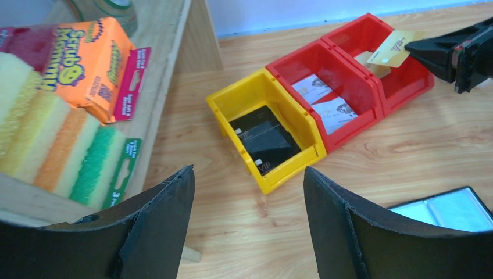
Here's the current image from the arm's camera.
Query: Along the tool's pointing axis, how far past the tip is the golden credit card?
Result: 288 mm
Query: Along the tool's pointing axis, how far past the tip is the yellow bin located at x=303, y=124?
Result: 189 mm
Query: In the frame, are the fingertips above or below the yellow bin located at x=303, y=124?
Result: below
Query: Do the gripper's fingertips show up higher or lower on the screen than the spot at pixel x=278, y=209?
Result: higher
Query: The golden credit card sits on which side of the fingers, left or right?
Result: right
